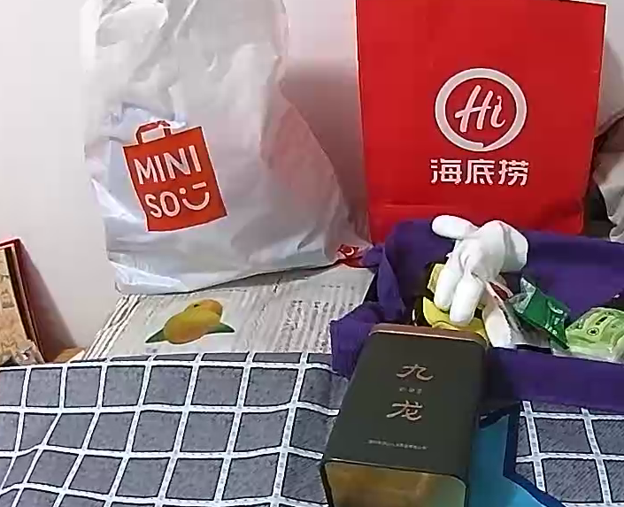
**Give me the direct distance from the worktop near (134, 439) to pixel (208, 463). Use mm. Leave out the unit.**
71

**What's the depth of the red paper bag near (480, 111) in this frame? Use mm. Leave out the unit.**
496

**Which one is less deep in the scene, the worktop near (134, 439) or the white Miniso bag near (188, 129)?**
worktop

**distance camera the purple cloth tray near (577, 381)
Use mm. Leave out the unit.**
339

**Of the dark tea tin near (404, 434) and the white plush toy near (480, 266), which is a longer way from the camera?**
white plush toy

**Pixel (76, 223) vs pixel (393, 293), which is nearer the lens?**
pixel (393, 293)

